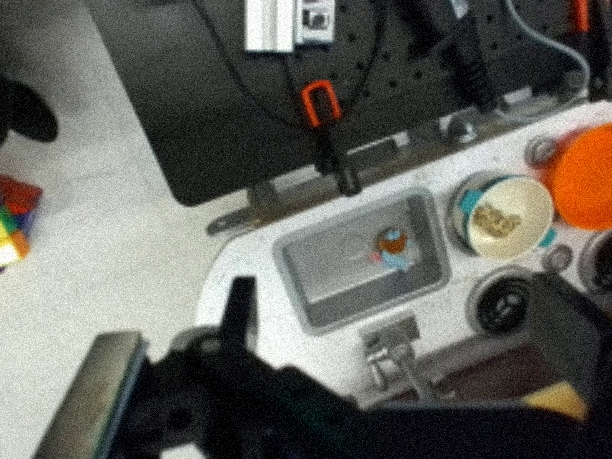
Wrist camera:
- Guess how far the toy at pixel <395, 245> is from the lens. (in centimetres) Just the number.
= 82.9
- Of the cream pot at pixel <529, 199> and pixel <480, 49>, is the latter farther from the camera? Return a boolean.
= False
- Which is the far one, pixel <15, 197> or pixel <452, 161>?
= pixel <15, 197>
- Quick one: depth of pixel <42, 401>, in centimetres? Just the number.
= 151.6
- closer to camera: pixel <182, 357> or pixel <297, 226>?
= pixel <182, 357>
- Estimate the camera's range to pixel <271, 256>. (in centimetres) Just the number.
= 75.9
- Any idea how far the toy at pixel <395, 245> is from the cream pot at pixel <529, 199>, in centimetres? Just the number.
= 21.5
